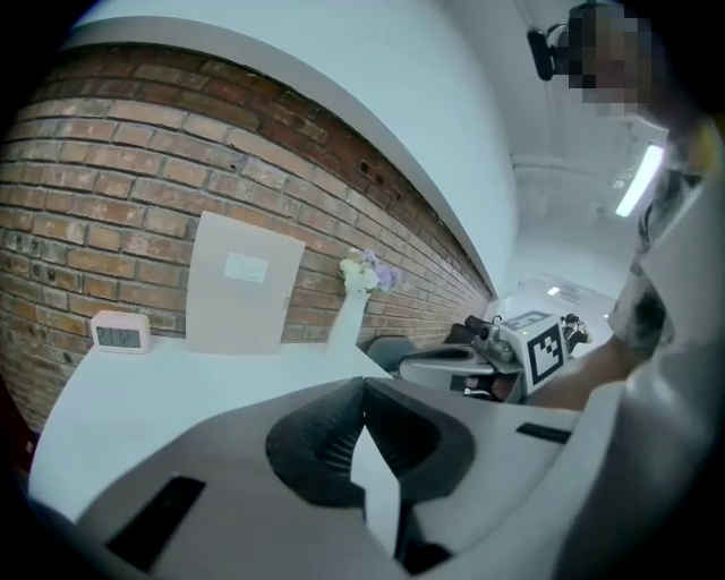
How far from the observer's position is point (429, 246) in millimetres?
886

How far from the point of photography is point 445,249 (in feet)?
3.32

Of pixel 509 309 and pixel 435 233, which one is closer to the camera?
pixel 435 233

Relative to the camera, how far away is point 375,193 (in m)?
0.57

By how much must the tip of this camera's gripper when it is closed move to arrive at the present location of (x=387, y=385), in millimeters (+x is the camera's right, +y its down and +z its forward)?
(7, 4, -15)

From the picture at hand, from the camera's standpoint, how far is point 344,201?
509mm

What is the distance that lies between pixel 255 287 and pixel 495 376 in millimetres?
468

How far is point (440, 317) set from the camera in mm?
1297

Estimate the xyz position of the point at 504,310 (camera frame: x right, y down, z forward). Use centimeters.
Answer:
(275.0, 38.2, 275.7)

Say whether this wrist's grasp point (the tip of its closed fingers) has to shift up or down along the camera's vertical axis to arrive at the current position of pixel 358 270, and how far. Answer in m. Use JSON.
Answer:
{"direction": "up", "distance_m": 0.117}

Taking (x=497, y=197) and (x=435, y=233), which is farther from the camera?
(x=497, y=197)

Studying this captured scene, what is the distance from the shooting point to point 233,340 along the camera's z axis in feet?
1.19

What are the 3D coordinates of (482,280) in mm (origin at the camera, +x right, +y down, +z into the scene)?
(1458, -134, 1848)

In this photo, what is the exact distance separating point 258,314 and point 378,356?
546 millimetres

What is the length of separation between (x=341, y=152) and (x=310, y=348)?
25.44 inches

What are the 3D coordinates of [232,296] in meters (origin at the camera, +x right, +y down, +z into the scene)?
(-0.295, 0.011, 0.336)

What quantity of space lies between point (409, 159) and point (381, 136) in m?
0.12

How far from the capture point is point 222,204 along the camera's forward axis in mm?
312

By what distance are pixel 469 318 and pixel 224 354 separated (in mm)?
1802

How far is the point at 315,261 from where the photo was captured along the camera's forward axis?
1.684ft

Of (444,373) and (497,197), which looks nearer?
(444,373)

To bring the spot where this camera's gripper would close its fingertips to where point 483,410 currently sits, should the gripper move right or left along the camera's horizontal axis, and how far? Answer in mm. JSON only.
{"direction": "right", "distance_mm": 41}

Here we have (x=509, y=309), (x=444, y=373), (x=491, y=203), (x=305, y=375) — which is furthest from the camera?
(x=509, y=309)

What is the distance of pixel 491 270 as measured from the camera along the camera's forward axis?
1.50m

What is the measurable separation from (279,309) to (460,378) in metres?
0.42

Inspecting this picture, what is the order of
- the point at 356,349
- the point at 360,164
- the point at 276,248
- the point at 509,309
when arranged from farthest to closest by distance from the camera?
the point at 509,309 → the point at 356,349 → the point at 360,164 → the point at 276,248

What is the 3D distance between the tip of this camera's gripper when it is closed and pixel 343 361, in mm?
481
